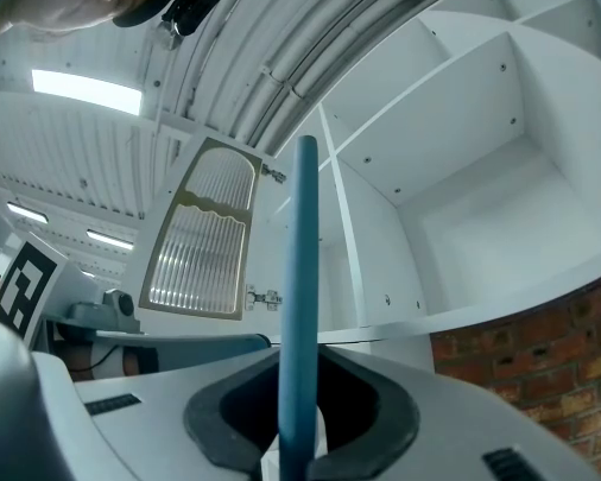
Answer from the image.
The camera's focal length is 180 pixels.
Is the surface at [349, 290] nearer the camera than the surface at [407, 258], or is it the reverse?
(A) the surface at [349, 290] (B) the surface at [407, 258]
B

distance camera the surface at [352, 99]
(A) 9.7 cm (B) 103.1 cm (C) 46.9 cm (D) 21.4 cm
C

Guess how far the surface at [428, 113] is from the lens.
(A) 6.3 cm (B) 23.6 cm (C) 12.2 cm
B

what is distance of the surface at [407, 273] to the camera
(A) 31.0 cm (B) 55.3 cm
A

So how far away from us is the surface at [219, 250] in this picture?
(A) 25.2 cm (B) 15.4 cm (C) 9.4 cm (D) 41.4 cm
D

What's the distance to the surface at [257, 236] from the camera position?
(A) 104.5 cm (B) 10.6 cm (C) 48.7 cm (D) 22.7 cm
C

